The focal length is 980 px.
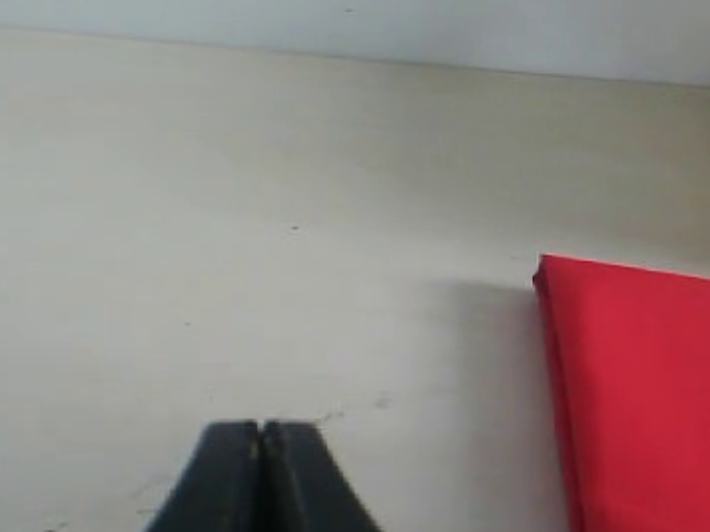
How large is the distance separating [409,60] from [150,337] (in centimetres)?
31.2

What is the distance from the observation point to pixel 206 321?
40.5cm

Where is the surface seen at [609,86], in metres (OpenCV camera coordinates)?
(0.157, -0.112, 0.629)

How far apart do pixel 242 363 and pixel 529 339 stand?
12.0 centimetres

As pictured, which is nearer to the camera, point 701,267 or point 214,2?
point 701,267

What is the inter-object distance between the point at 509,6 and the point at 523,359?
0.934ft

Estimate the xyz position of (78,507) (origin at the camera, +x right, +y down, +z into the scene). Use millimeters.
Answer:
(-92, 80, 322)

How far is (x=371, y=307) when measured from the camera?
0.423 metres

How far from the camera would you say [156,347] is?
390 mm

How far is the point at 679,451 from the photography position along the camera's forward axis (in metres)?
0.340

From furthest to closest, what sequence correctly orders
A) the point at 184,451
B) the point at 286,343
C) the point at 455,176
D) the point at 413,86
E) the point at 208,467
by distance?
the point at 413,86, the point at 455,176, the point at 286,343, the point at 184,451, the point at 208,467

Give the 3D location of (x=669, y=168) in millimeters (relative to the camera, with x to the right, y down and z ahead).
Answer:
(167, -53, 547)

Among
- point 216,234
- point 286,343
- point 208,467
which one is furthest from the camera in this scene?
point 216,234

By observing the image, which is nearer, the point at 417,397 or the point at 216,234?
the point at 417,397

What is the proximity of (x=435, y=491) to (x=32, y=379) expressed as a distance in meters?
0.156

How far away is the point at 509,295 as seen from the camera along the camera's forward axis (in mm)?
440

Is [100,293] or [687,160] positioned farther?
[687,160]

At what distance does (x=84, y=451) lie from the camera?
0.341 m

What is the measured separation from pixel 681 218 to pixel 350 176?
0.164 metres

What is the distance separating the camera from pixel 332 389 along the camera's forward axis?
380mm

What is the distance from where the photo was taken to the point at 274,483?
3.93 inches

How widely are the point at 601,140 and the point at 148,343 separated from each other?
30.1cm

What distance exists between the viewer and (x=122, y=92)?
572 millimetres
